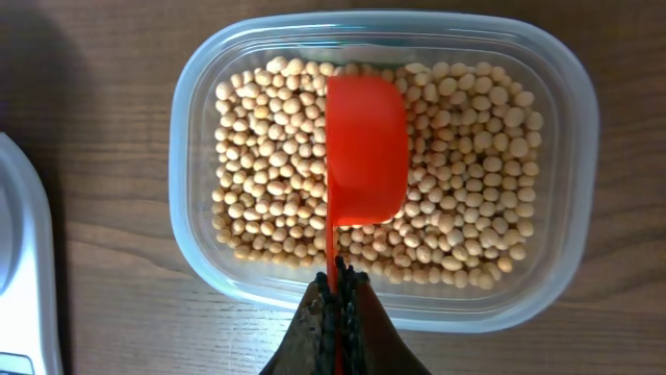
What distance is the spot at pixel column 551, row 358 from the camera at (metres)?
Approx. 0.191 m.
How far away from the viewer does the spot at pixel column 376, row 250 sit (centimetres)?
Approx. 15.3 cm.
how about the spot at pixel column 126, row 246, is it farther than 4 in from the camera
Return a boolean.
True
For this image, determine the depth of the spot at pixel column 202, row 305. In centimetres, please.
Approx. 22.5 cm.
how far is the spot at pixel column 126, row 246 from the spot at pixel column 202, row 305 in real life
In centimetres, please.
Approx. 6.7 cm.
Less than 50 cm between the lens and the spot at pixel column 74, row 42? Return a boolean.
True
